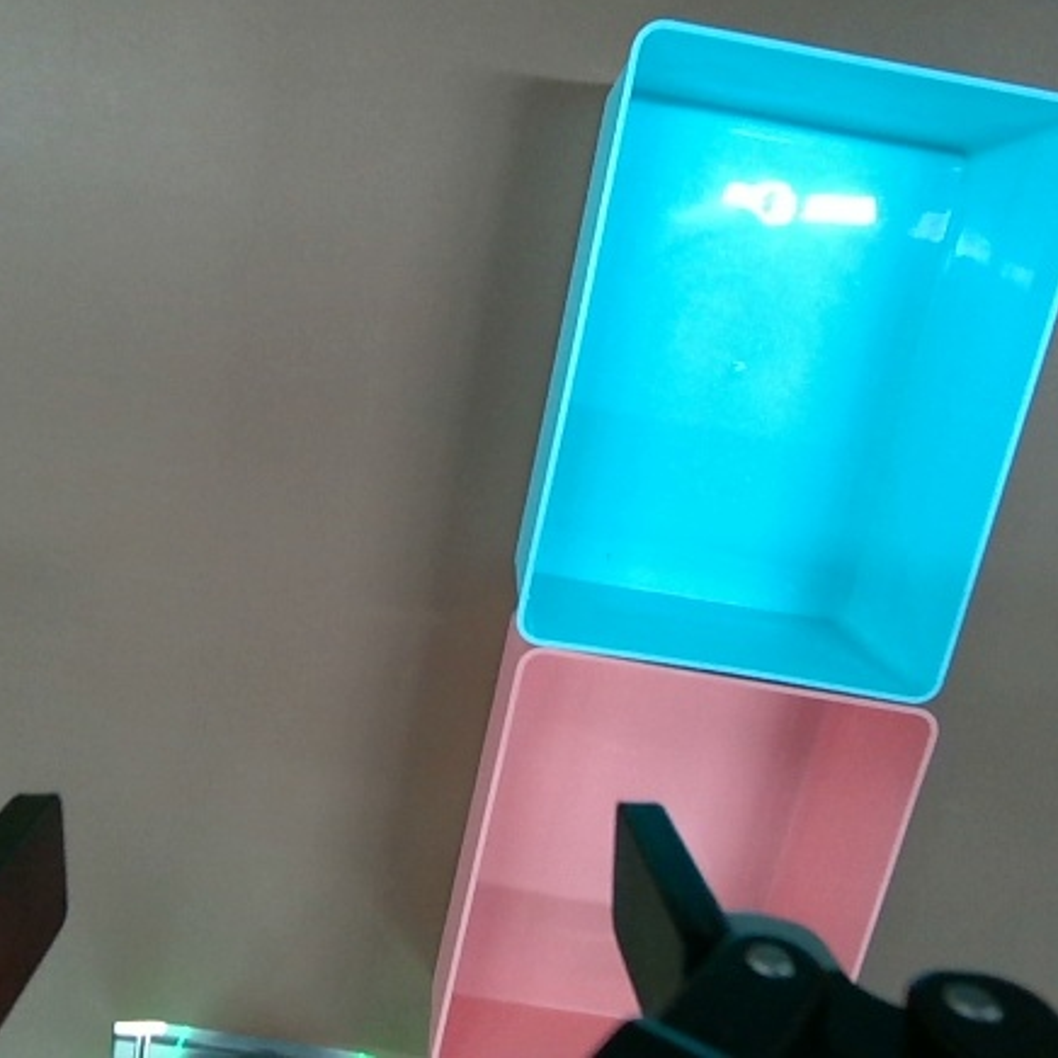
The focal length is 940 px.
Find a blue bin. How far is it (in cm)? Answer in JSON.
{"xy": [831, 239], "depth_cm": 56.4}
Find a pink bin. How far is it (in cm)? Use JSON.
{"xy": [787, 785], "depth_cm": 63.5}
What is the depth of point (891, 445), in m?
0.587
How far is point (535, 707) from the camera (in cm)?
62.1
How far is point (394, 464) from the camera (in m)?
0.591
